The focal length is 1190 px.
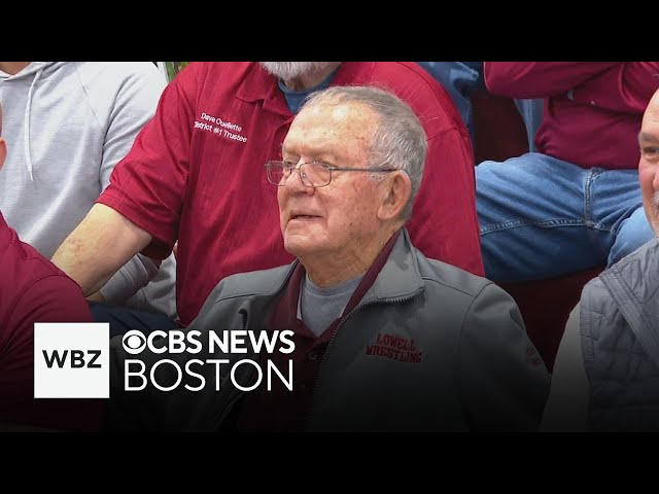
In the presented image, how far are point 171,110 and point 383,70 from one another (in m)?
0.61

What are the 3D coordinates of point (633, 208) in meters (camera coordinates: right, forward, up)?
(0.83, 3.23, 0.10)

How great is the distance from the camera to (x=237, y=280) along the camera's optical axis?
10.6 feet

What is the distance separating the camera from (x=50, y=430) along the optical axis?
123 inches

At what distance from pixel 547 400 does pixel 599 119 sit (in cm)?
83

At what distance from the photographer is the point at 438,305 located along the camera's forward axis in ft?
9.90

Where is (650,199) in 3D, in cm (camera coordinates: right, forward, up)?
(84, 312, 13)

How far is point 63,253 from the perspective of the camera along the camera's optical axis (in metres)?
3.29

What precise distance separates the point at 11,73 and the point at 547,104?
153 cm

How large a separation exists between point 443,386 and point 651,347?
0.54m

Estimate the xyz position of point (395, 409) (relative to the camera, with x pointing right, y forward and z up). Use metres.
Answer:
(0.17, 3.11, -0.42)

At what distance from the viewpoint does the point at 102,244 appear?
3311mm

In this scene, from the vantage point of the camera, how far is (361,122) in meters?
3.00

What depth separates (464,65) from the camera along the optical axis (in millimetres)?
3457

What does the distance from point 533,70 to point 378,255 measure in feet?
2.45

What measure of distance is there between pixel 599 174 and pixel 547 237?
0.23 metres

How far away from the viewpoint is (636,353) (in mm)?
3047

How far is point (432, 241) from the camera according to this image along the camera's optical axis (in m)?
3.17
